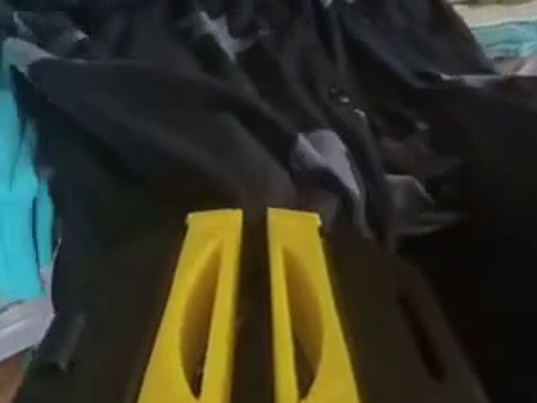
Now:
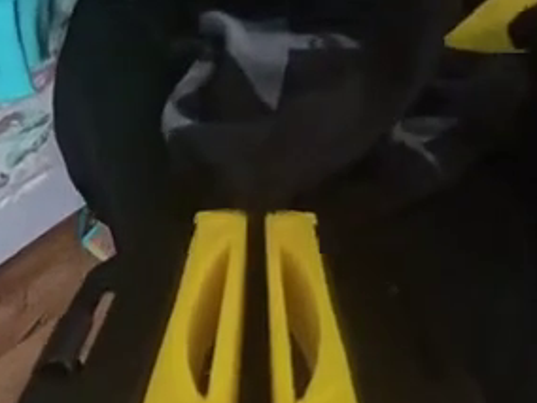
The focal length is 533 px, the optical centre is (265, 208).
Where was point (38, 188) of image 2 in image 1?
[16, 331]
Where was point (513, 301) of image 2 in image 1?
out of view
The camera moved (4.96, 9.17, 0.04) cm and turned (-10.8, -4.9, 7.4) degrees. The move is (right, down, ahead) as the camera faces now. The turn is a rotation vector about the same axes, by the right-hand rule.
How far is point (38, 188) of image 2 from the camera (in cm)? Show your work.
Same point in image 1: (16, 331)
Lens distortion: too large to triangulate
Estimated depth: about 63.2 cm
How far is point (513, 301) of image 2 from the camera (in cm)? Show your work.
Same point in image 1: out of view, so can't triangulate
Estimated depth: about 20.5 cm
